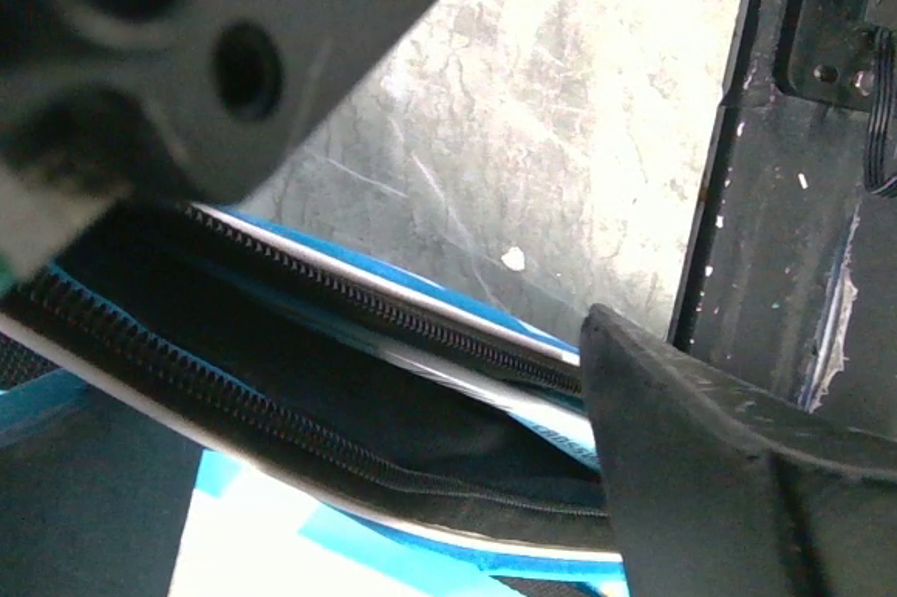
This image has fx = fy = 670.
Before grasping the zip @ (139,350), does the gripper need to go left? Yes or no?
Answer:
Yes
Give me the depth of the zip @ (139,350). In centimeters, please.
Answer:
About 10.1 centimeters
